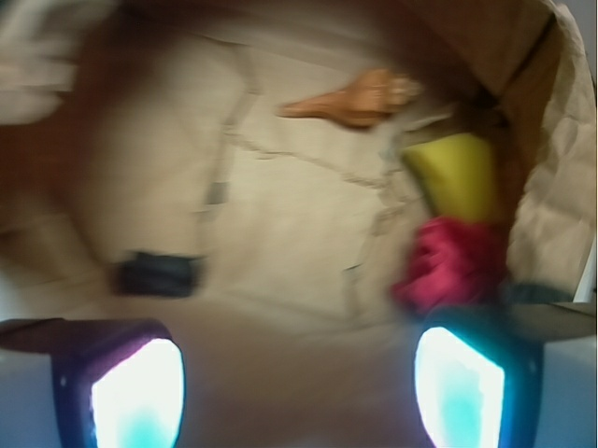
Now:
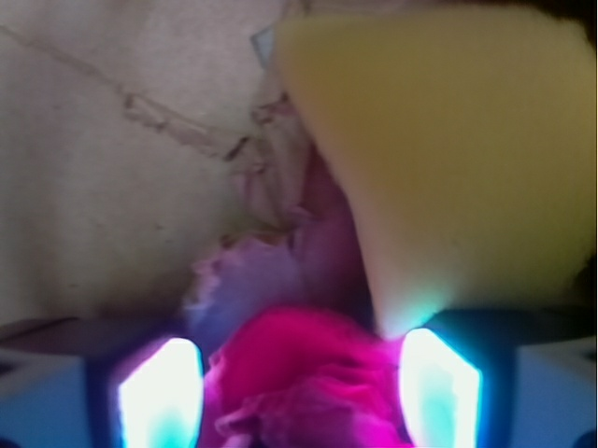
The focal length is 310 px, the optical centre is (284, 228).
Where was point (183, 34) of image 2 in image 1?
[360, 154]
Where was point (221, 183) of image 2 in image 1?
[377, 196]
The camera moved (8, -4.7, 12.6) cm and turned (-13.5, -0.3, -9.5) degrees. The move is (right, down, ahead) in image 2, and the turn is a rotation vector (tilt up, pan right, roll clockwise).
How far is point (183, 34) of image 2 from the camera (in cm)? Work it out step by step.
In image 1: (360, 154)
Lens distortion: too large to triangulate
Depth ≈ 5.6 cm
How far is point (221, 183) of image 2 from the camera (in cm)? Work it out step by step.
In image 1: (377, 196)
Lens distortion: small
Corrected for the turn = (377, 196) rotated by (13.5, 0.3, 9.5) degrees = (394, 136)
Shift in x = 394 - 221 = 173 px
Pixels from centre = 394 - 284 = 110 px
Depth = (focal length · move right - pixels from centre · move ahead) / shift = (310 · 8 - 110 · 12.6) / 173 = (2480 - 1386) / 173 = 1094 / 173 = 6.3 cm
